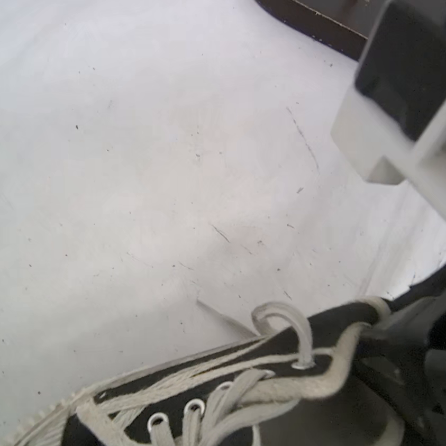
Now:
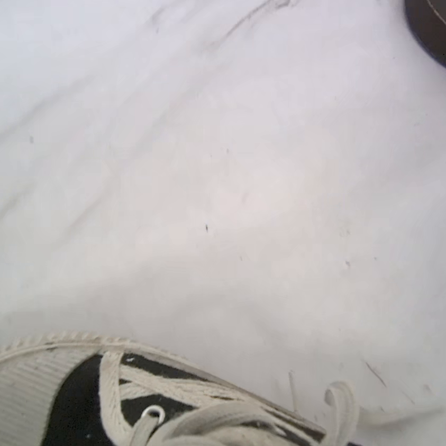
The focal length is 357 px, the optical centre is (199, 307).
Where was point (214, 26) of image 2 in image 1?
out of view
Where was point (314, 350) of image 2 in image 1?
[171, 218]
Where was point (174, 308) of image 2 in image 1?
[50, 188]
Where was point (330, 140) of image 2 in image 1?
[181, 65]
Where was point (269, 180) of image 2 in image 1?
[130, 92]
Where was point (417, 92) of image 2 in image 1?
[251, 34]
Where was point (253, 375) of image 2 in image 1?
[121, 237]
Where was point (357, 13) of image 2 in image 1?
out of view
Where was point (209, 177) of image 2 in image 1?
[78, 88]
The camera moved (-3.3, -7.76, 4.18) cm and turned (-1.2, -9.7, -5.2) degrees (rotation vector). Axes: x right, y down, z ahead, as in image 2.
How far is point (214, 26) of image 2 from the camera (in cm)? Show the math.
In image 1: out of view, so can't triangulate
Depth ≈ 22.9 cm
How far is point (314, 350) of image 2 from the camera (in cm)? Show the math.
In image 1: (171, 218)
Lens distortion: small, but non-square pixels can throw off triangulation
Depth ≈ 18.2 cm
